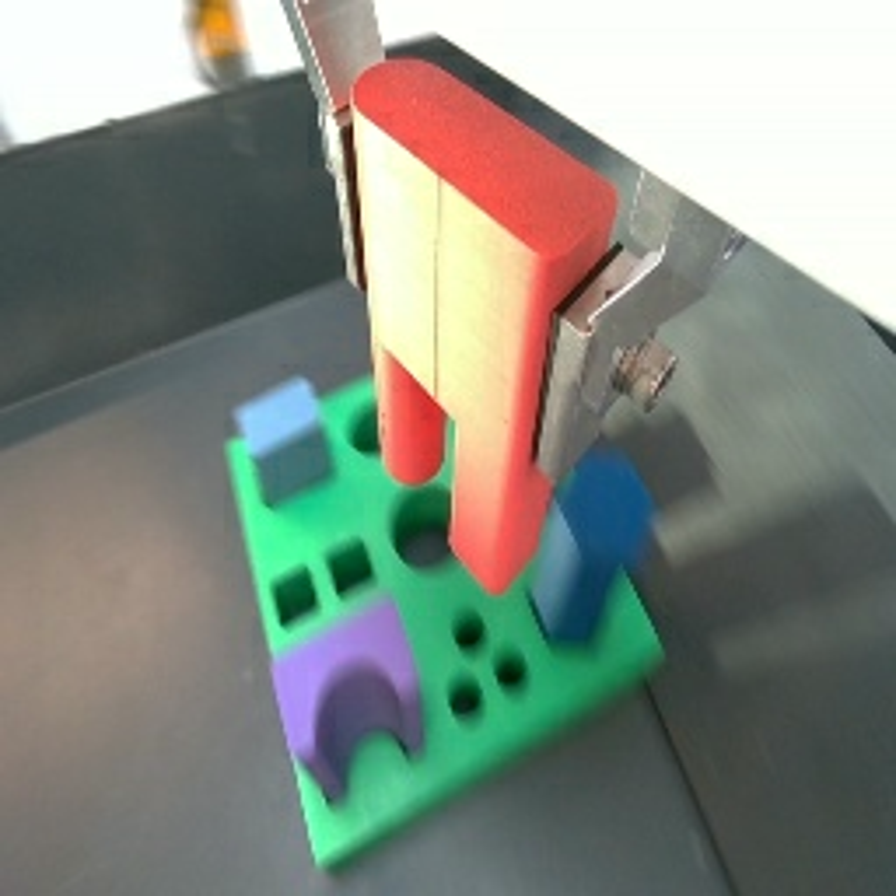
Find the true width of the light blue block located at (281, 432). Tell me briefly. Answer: The light blue block located at (281, 432) measures 1.8 inches across.
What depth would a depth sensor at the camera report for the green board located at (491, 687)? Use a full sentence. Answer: The green board located at (491, 687) is at a depth of 13.2 inches.
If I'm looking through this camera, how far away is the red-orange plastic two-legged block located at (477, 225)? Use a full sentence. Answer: In this image, the depth of the red-orange plastic two-legged block located at (477, 225) is roughly 4.2 inches.
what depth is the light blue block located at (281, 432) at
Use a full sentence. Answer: The light blue block located at (281, 432) has a depth from the camera of 13.9 inches.
